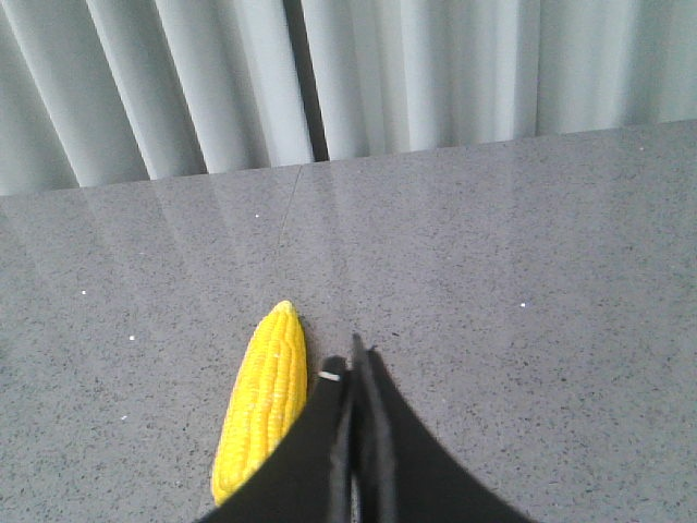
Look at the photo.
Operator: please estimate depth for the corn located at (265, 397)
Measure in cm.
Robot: 32.8 centimeters
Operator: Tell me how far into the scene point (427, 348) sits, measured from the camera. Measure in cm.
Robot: 41.4 centimeters
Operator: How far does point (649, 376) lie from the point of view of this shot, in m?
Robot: 0.363 meters
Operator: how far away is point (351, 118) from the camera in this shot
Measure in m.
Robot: 0.744 meters
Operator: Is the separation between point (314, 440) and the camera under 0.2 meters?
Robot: yes
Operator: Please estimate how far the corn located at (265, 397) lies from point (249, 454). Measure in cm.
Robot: 4.0 centimeters
